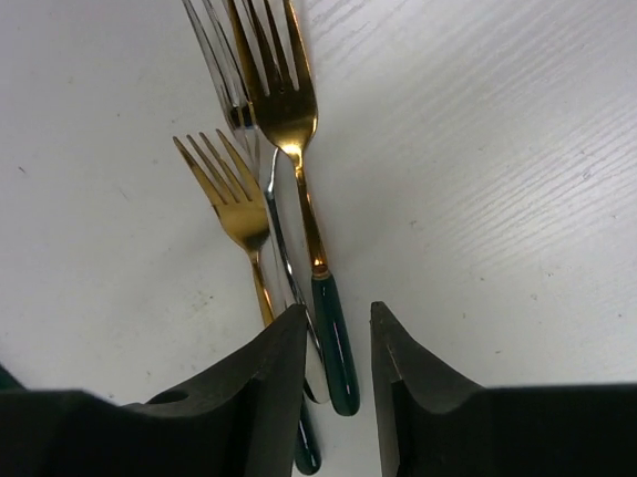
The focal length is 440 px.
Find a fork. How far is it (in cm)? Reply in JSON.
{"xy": [286, 114], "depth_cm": 16.6}
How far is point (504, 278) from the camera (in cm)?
18.9
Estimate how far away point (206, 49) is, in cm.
16.2
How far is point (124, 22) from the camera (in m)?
0.16
